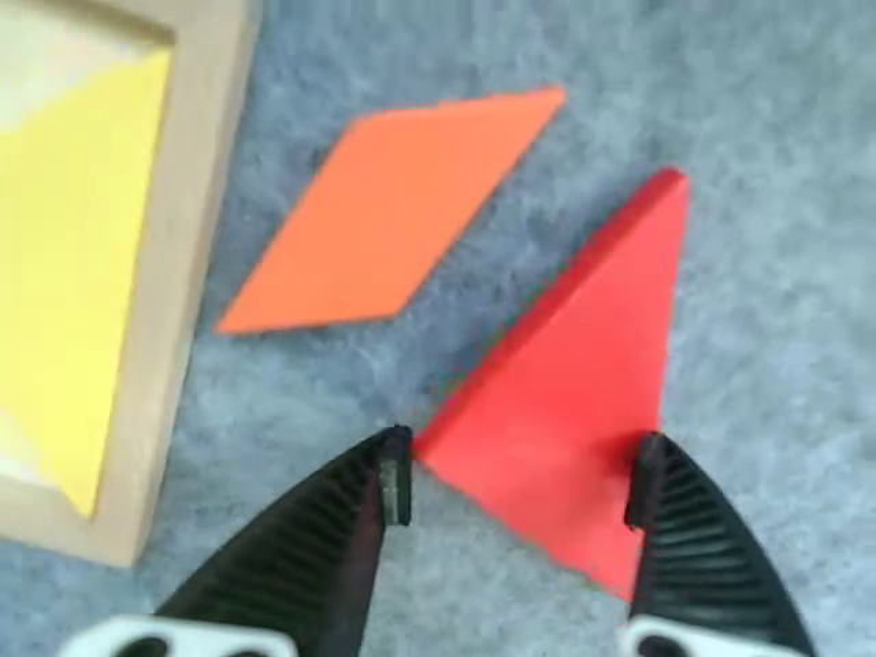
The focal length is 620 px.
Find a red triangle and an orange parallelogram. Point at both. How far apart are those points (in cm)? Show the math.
Red triangle: pixel (582, 397), depth ≈ 11.7 cm
Orange parallelogram: pixel (390, 211), depth ≈ 10.5 cm
Difference across the image ≈ 4.8 cm
Depth difference = 11.7 - 10.5 = 1.2 cm
Total distance = sqrt(difference across the image^2 + depth difference^2) = sqrt(4.8^2 + 1.2^2) = 4.9 cm
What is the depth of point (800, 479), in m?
0.13
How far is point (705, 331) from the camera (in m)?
0.12
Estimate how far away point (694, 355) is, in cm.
12.4
